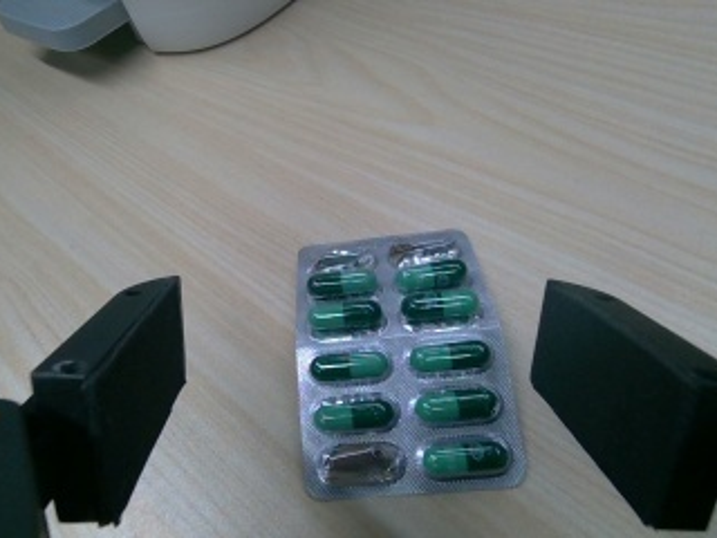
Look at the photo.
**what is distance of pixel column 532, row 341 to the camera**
5.8 in

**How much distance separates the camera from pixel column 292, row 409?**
5.5 in

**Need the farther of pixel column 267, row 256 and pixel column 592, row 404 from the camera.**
pixel column 267, row 256

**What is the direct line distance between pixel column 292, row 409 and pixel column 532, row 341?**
2.9 in

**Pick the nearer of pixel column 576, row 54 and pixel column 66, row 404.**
pixel column 66, row 404

